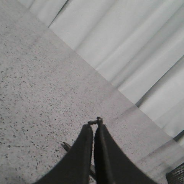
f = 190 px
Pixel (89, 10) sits fifty-four centimetres from the camera.
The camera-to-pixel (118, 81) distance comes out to sixty-six centimetres.
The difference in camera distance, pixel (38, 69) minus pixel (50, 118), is seven centimetres.
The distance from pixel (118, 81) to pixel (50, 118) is forty-four centimetres.
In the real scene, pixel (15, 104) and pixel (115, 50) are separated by forty-two centimetres, point to point.
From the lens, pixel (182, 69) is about sixty-four centimetres away.
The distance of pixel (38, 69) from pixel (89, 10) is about thirty centimetres.
